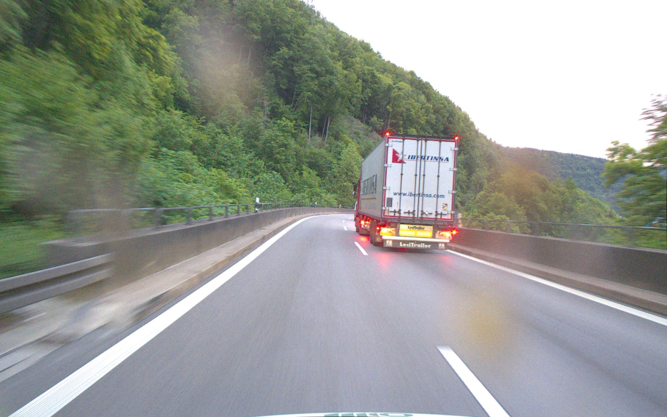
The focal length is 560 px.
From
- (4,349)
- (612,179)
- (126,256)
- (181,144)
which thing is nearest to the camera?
(4,349)

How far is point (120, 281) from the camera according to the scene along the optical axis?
27.2 ft

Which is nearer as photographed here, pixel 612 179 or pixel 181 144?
pixel 612 179

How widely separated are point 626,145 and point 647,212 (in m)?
5.71

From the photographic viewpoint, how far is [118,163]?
1611 centimetres

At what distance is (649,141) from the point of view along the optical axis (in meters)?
27.7

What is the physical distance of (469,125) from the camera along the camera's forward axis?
18545mm

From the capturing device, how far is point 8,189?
11633 millimetres

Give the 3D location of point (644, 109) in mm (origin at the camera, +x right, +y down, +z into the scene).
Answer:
(15349, -4577, 28208)

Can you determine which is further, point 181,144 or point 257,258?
point 181,144

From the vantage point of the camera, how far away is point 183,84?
220ft

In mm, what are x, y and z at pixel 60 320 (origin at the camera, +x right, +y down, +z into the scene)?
(-3298, 1297, 6644)

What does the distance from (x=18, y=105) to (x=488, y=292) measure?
10.8 m

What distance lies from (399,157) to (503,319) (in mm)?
11093

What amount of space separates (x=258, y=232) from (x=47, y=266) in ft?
53.2

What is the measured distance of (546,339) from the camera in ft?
22.2

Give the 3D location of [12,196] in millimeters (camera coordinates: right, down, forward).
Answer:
(-7241, -191, 12442)

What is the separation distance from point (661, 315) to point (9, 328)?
893 centimetres

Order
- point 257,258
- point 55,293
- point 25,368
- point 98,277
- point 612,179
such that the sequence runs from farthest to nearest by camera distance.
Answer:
1. point 612,179
2. point 257,258
3. point 98,277
4. point 55,293
5. point 25,368

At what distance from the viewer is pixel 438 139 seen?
18699 mm

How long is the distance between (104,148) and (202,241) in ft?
14.1

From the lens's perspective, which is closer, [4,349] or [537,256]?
[4,349]

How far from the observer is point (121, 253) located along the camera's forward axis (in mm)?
8227
